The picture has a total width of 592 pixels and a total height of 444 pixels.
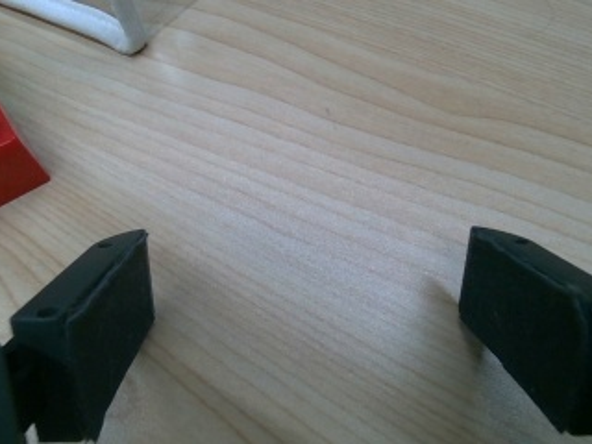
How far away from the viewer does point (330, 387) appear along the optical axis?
9.3 cm

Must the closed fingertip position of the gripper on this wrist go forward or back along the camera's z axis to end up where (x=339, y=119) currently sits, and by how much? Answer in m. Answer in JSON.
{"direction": "forward", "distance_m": 0.021}

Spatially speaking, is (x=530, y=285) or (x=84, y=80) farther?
(x=84, y=80)

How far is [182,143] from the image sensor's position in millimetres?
125

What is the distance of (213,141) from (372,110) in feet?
0.177

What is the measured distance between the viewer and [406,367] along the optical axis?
9.7 cm

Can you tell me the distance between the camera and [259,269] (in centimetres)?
10.7

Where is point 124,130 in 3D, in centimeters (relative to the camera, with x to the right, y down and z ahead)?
(-5.5, -3.0, 12.7)

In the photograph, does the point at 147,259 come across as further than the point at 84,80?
No

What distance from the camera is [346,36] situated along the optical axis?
154mm

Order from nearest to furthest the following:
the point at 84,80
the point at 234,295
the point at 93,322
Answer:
1. the point at 93,322
2. the point at 234,295
3. the point at 84,80

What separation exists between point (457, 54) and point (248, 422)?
0.468 ft

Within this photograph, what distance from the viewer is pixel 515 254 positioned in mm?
75

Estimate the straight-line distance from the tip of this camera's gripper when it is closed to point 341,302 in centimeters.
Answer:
1.9

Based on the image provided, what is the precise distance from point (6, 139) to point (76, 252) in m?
0.034

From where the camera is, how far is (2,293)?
0.325ft

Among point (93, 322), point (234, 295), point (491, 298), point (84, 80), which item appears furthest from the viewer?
point (84, 80)

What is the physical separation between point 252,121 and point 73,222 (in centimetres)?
6.3

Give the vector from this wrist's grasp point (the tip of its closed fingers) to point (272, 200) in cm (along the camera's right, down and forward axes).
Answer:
(-0.9, -1.3, 0.4)

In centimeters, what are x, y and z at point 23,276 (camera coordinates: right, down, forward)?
(-7.2, 1.4, 10.2)

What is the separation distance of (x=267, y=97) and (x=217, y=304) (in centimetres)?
7.4

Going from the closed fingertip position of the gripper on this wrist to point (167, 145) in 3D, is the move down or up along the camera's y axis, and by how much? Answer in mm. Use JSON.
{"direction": "up", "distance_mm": 31}

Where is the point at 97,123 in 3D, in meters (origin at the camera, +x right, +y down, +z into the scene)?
(-0.065, -0.032, 0.128)

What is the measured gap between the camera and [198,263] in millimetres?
106

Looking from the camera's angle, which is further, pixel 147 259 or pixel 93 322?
pixel 147 259

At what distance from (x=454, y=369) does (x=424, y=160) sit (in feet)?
0.203

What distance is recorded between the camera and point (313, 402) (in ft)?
0.301
